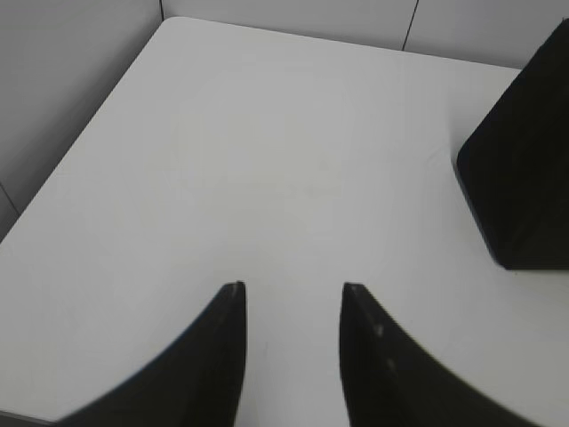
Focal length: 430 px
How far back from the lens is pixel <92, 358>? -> From the viewpoint of this photo, pixel <92, 358> is 326mm away.
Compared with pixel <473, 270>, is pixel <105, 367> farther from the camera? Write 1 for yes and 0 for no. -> 0
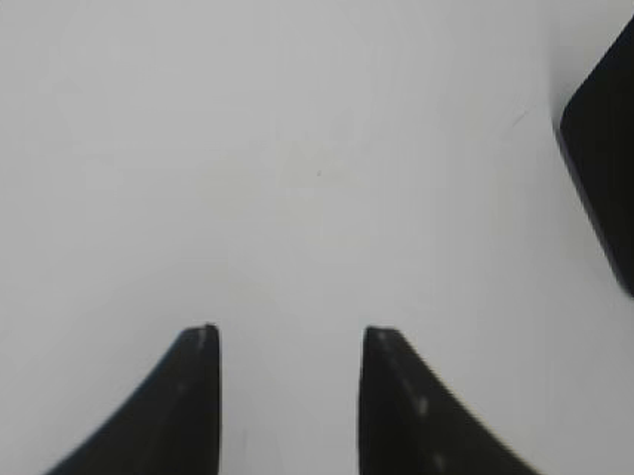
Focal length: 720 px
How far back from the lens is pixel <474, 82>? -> From the viewpoint of this photo, pixel <474, 82> is 557mm away.
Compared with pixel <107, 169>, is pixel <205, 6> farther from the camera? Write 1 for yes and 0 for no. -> 1
